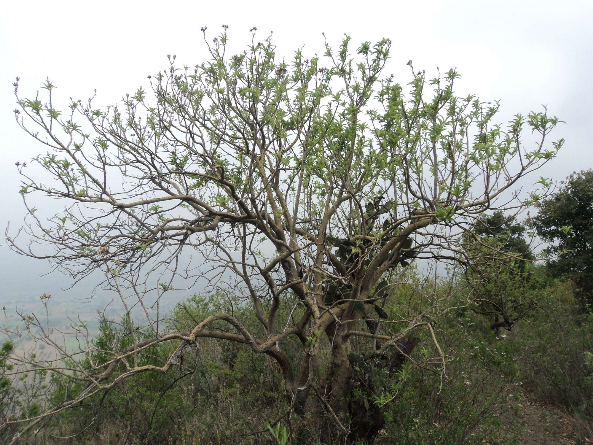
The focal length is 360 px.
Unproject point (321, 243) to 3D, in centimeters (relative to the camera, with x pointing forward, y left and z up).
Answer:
(392, -28, -23)

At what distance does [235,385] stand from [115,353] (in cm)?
310

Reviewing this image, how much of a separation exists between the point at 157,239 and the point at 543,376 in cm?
736

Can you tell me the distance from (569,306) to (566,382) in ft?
12.2

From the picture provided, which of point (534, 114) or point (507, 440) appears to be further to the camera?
point (507, 440)

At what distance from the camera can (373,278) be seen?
4367 mm

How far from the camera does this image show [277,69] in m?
4.18

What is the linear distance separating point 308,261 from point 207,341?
436 cm

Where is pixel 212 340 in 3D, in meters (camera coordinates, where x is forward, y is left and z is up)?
(7.24, 1.70, -2.38)

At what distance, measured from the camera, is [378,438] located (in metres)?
4.36

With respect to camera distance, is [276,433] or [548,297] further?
[548,297]

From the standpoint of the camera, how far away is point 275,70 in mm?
4262

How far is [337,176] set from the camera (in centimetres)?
367

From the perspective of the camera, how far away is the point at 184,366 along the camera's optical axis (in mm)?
3010

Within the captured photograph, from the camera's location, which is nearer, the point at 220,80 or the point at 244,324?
the point at 220,80

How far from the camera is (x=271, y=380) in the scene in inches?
227

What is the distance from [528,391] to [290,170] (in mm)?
6851

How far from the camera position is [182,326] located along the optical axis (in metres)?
4.78

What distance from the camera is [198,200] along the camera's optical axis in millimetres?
3787

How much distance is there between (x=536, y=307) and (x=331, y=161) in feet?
22.4

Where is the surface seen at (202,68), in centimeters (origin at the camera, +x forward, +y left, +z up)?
(429, 113, 185)

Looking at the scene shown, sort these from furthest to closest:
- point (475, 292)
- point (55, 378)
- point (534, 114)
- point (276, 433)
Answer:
point (475, 292)
point (55, 378)
point (534, 114)
point (276, 433)

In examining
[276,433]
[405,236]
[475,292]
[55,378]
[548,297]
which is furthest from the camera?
[548,297]
